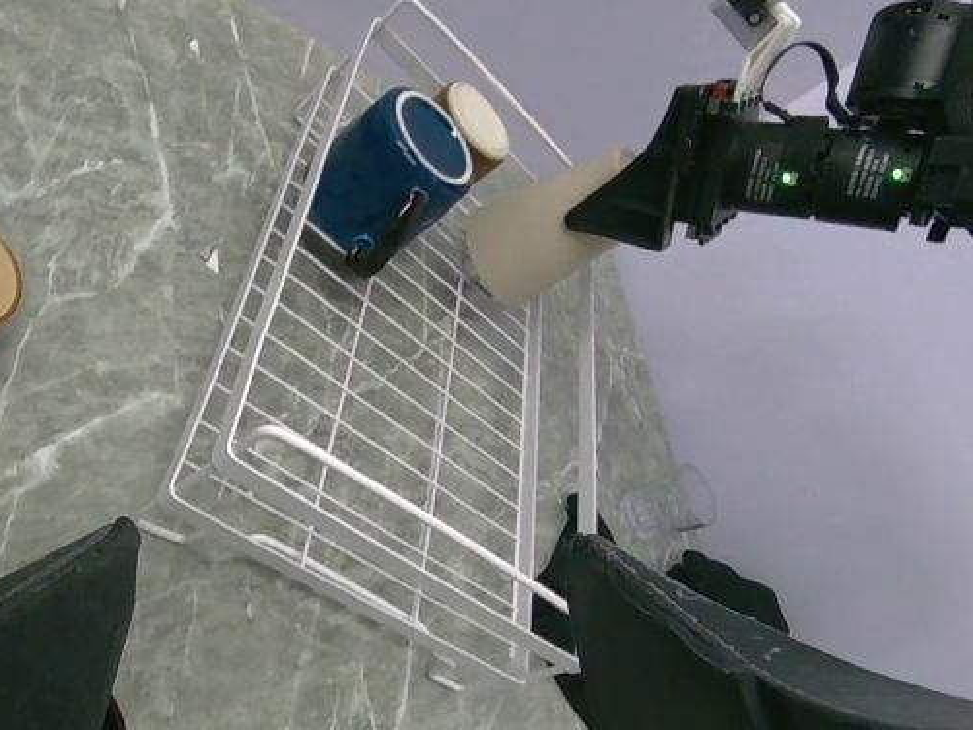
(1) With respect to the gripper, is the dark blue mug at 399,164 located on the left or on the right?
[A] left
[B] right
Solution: B
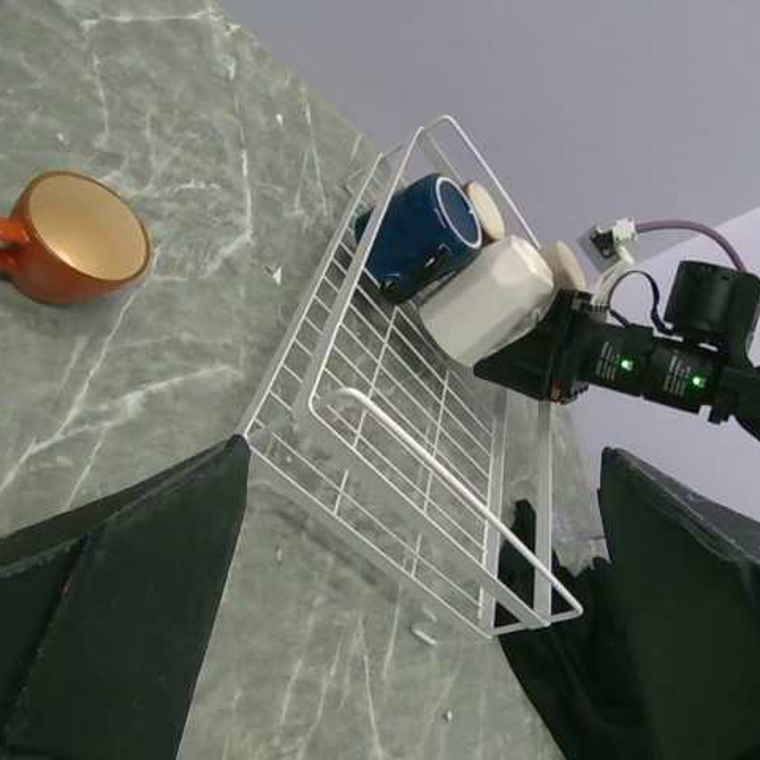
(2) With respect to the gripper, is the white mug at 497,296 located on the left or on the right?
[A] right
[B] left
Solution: A
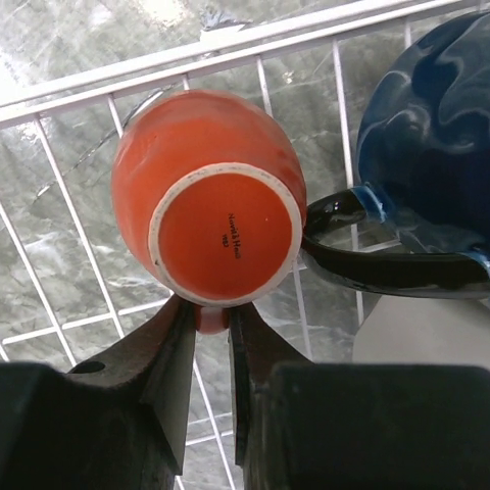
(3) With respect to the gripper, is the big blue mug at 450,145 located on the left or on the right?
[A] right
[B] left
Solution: A
